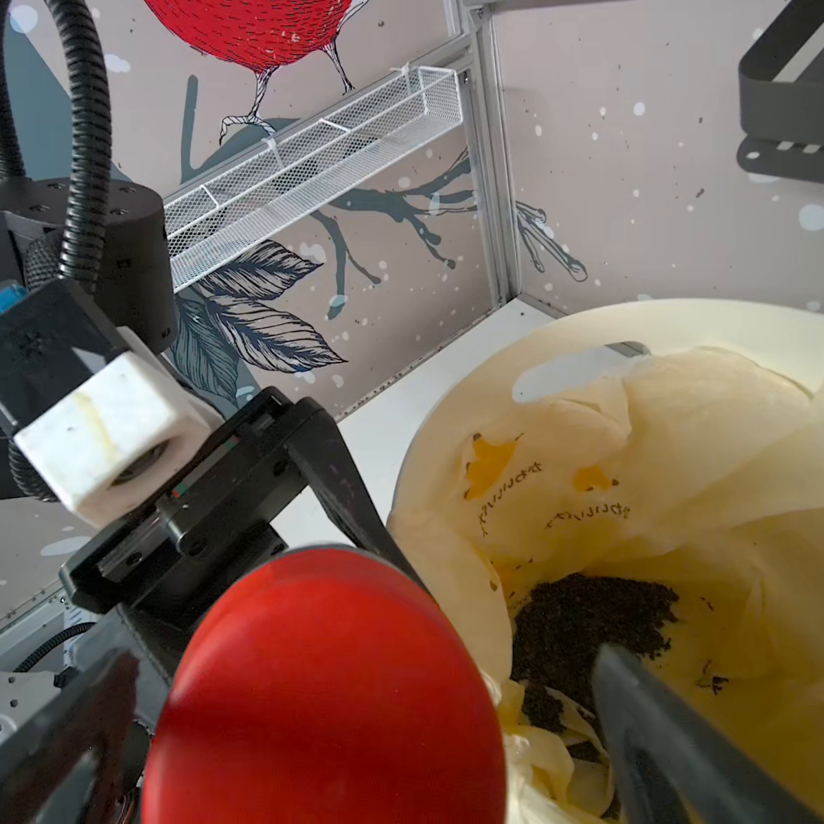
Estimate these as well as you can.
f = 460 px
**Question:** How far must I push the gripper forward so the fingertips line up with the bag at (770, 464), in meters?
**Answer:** about 0.169m

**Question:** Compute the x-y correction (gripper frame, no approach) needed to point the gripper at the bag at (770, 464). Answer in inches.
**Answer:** right by 9.4in / down by 2.4in

